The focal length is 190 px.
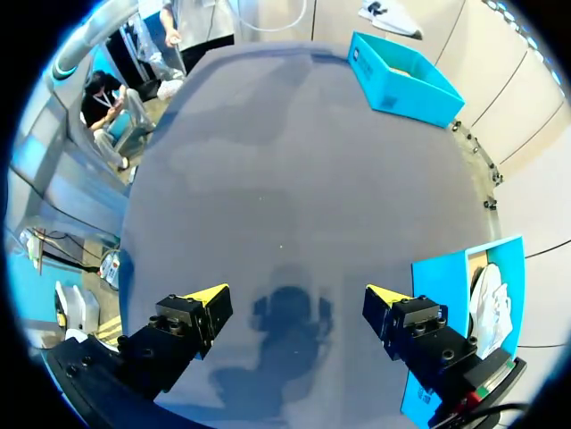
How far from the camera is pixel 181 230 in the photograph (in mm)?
316

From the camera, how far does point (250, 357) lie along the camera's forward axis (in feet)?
0.833

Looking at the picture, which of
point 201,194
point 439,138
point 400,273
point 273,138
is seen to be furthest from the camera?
point 439,138

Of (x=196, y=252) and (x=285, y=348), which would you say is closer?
(x=285, y=348)

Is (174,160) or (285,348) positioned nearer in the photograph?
(285,348)

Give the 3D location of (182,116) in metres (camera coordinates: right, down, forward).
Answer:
(-0.336, -0.301, 0.411)

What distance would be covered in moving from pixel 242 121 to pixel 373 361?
0.586 metres

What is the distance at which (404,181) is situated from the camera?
361 millimetres

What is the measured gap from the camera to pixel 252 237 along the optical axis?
317mm

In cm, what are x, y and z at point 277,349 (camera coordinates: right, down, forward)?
(-3.3, 21.7, 26.1)

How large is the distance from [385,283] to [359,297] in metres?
0.055

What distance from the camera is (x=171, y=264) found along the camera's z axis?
0.969 ft

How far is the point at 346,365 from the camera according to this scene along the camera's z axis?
0.252 m

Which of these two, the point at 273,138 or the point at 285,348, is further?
the point at 273,138

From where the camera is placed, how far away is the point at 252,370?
245 mm

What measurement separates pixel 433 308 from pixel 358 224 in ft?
0.877

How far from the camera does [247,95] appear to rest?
433 millimetres

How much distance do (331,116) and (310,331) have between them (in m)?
0.464

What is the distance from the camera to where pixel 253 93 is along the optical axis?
43.6cm

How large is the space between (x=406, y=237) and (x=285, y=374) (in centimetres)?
34.1

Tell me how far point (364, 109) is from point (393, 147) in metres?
0.138

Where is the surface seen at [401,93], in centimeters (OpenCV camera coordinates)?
(27.2, -33.1, 35.3)

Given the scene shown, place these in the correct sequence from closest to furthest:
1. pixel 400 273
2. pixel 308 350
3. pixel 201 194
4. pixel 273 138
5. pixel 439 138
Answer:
pixel 308 350 < pixel 400 273 < pixel 201 194 < pixel 273 138 < pixel 439 138
